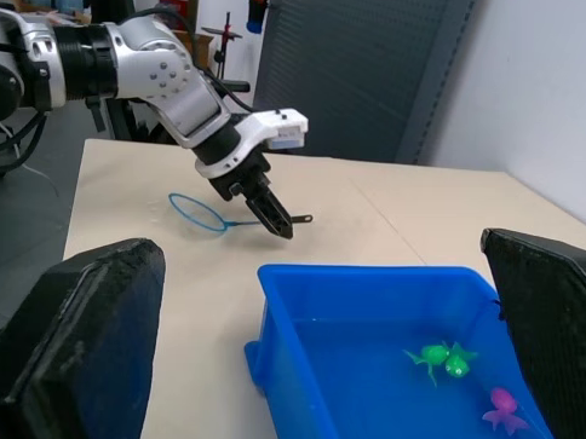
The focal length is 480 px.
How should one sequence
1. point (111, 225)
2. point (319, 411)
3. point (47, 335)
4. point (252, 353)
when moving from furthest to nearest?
point (111, 225)
point (252, 353)
point (319, 411)
point (47, 335)

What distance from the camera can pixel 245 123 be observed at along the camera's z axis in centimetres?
46.6

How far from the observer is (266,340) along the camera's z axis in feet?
1.025

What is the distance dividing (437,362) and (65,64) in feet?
1.203

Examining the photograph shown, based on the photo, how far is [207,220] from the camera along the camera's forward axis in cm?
52.4

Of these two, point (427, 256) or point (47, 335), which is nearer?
point (47, 335)

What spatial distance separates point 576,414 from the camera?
0.068 meters

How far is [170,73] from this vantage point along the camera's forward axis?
400 millimetres

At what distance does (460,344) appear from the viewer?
37.7 cm

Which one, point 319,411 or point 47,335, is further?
point 319,411

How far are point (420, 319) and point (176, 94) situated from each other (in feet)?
0.936

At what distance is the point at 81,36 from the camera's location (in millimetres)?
374

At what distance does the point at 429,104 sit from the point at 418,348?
768mm

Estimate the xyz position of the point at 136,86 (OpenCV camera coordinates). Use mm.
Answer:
(-129, -109, 393)

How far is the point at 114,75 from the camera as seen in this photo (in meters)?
0.382

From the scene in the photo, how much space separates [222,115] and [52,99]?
141 mm

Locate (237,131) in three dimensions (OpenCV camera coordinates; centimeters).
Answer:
(-5.3, -8.5, 46.1)

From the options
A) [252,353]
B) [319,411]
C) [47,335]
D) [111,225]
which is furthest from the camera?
[111,225]

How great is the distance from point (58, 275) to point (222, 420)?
0.256 meters

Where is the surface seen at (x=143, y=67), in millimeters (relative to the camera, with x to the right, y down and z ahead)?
(-121, -124, 387)

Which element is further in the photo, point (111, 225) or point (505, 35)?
point (505, 35)

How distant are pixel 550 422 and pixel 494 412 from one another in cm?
28.2

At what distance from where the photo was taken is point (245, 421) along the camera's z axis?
300mm
